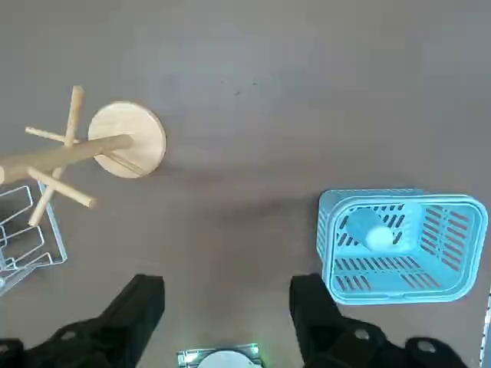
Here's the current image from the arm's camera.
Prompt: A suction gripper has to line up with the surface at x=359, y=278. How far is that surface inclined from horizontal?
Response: 87 deg.

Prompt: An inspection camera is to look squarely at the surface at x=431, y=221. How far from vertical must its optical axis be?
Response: 89 deg.

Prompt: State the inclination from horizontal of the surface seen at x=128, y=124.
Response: 0 deg.

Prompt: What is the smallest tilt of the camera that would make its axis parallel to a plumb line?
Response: 14 deg.

